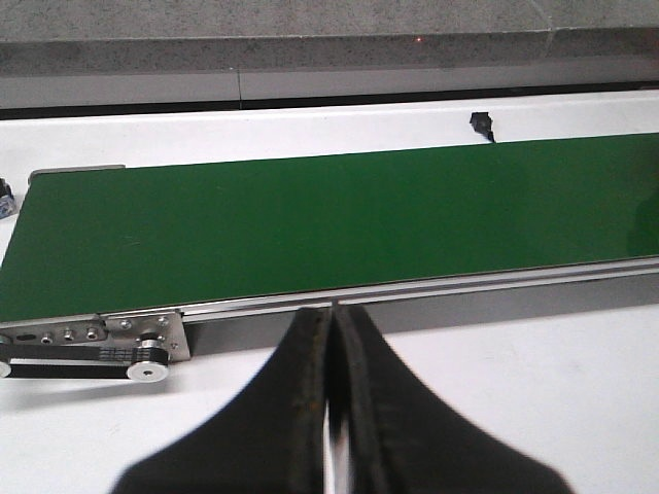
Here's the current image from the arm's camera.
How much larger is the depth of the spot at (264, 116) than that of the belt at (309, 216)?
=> around 8.1 inches
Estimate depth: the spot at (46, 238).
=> around 15.2 inches
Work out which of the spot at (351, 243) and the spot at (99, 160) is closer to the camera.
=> the spot at (351, 243)
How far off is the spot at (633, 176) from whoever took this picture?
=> around 18.0 inches
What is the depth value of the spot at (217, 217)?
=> around 16.1 inches
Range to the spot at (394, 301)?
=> around 15.3 inches
